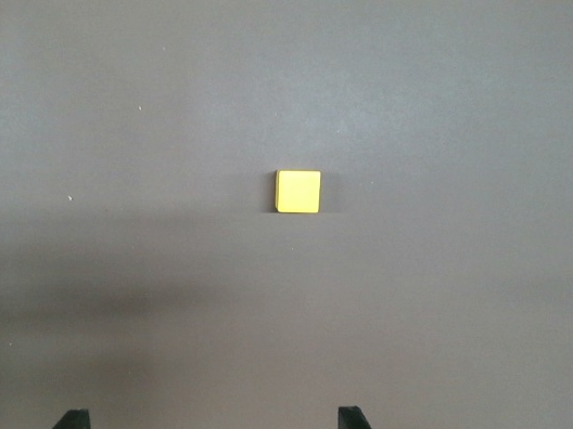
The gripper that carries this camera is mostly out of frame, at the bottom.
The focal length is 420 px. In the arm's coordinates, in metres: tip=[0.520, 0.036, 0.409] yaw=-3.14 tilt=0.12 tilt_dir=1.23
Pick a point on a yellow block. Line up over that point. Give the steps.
Yellow block: at (296, 186)
Where the gripper would land: (243, 236)
Error right in the picture ≈ 0.067 m
Error up in the picture ≈ 0.069 m
Picture right, in the arm's axes = (cos(yaw), sin(yaw)) = (cos(-3.14), sin(-3.14)) = (-1.000, -0.002)
Picture up, in the arm's axes = (-sin(yaw), cos(yaw)) = (0.002, -1.000)
Move = error right × picture right + error up × picture up = 0.067 × (-1.000, -0.002) + 0.069 × (0.002, -1.000) = (-0.067, -0.069) m
New position = tip + move = (0.520, 0.036) + (-0.067, -0.069) = (0.453, -0.033) m
Distance to move = √((-0.067)² + (-0.069)²) = 0.096 m
Already lined up (within 0.02 m)? 0.096 ≥ 0.02, so no
